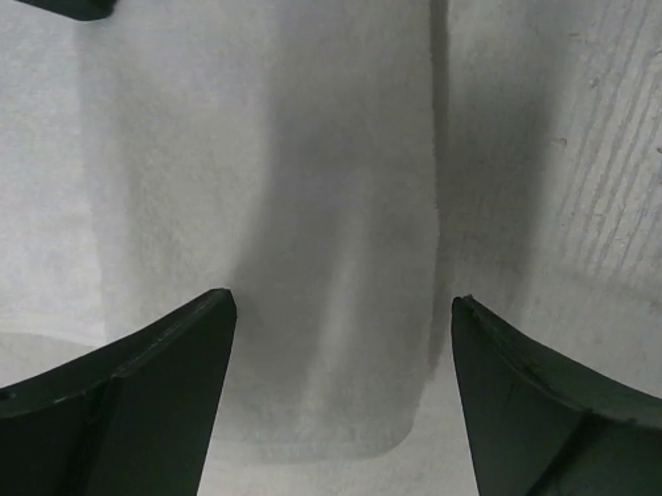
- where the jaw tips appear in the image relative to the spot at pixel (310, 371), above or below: above
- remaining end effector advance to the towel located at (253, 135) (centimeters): 5.0
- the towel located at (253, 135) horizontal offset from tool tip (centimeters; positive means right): -2.9
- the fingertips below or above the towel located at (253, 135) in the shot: below
